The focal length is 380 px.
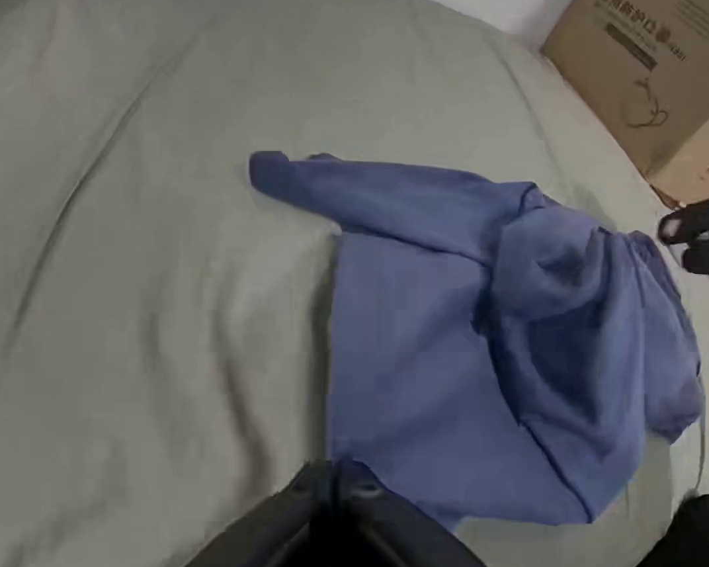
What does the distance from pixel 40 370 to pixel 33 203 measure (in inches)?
5.05

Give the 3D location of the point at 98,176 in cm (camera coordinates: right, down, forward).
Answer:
(-18.4, -8.1, 22.6)

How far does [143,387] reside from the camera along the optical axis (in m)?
0.169

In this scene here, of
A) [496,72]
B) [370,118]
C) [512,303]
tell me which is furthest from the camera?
[496,72]

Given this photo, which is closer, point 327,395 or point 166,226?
point 327,395

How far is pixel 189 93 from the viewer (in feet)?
0.994

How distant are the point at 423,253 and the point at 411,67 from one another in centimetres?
35.1

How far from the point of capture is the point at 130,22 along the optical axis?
14.19 inches

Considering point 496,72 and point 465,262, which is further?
point 496,72

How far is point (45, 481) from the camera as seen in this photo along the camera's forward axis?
0.410 ft

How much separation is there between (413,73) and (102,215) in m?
0.428

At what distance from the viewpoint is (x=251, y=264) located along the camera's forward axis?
22.9 centimetres

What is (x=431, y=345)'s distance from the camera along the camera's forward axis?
9.50 inches

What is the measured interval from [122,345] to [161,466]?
2.73 inches

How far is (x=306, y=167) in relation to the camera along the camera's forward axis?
0.270m

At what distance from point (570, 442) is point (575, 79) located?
1060mm

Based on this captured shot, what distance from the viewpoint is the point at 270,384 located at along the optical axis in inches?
7.62

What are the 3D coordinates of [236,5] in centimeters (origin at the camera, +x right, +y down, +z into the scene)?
(-16.9, -42.6, 45.4)

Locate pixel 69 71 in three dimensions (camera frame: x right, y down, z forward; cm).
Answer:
(-29.3, -23.2, 28.1)

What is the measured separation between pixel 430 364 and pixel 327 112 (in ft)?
0.840

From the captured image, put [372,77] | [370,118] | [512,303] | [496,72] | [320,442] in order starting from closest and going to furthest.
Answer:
[320,442], [512,303], [370,118], [372,77], [496,72]

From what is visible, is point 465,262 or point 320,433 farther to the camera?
point 465,262

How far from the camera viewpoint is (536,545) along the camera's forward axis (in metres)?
0.184
